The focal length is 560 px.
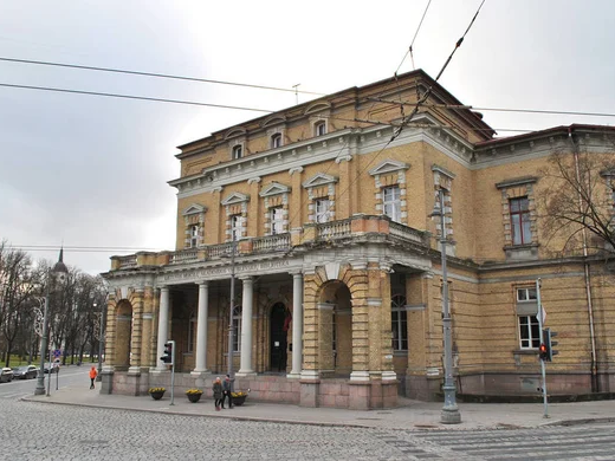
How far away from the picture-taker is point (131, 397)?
32869 millimetres

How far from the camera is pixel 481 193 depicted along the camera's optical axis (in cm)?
3246

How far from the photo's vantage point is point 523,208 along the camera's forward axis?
3124 cm

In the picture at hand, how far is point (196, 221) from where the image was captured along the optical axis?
38905mm

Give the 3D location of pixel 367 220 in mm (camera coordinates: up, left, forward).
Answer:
(440, -2612, 24602)

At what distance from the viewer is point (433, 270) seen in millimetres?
27288

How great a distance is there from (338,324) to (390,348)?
5279 millimetres

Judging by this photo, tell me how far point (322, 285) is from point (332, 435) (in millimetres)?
9642

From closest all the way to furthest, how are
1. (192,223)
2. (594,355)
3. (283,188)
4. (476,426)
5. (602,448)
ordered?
(602,448) → (476,426) → (594,355) → (283,188) → (192,223)

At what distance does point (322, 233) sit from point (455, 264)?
7.75m

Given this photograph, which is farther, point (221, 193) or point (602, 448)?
point (221, 193)

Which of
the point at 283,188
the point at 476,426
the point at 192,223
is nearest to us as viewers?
the point at 476,426

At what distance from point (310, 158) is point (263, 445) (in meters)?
20.1

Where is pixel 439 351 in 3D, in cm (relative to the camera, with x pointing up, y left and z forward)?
(-577, -628, 2671)

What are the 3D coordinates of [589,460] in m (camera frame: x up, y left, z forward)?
(-4.86, -5.96, 11.79)

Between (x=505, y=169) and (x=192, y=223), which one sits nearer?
(x=505, y=169)

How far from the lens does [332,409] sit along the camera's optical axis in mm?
23763

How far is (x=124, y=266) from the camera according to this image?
36846 mm

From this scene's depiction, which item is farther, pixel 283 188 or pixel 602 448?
pixel 283 188

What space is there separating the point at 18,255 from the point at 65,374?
50.0 feet

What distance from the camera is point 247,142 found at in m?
36.9

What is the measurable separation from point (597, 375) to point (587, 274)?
501cm

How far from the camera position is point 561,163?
96.2 ft
